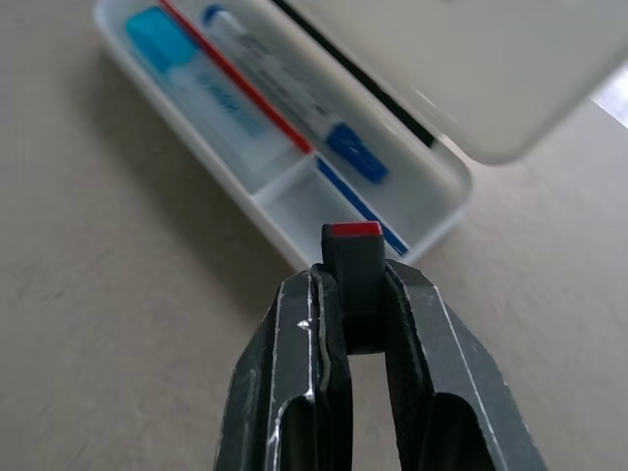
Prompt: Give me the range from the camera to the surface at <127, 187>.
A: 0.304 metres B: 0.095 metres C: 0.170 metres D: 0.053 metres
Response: C

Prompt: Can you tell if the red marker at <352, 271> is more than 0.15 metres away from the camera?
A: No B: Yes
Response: A

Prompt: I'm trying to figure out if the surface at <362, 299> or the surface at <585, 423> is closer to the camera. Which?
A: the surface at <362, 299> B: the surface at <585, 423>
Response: A

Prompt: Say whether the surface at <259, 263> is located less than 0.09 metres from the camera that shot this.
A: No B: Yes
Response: A

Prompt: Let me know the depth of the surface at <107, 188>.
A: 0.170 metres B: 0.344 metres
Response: A

